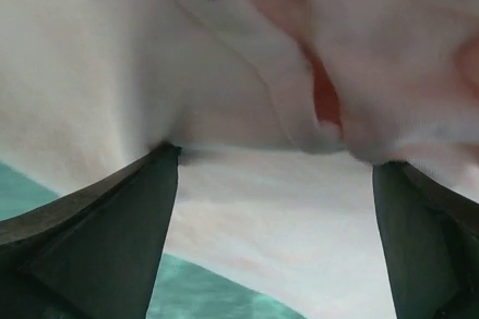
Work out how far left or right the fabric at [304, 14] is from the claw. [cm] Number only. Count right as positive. 1.0
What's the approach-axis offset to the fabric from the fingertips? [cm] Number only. 0.8
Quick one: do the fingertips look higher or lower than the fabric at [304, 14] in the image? lower
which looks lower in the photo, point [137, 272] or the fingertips point [137, 272]
